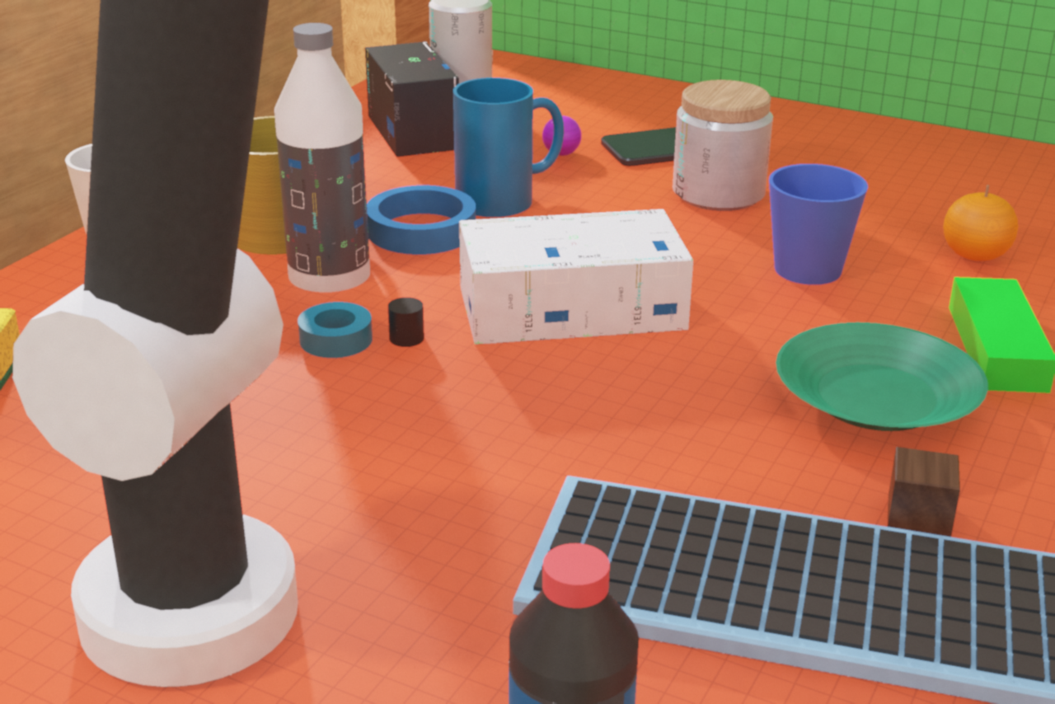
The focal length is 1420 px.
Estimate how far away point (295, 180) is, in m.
1.13
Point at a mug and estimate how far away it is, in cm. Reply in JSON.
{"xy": [499, 143], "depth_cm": 127.4}
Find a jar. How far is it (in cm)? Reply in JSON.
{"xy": [722, 145], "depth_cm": 128.7}
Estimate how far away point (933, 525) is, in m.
0.89
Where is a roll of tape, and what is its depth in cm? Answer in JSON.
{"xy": [335, 330], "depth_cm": 107.9}
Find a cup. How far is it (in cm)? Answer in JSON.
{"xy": [813, 223], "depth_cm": 115.7}
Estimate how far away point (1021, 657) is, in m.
0.77
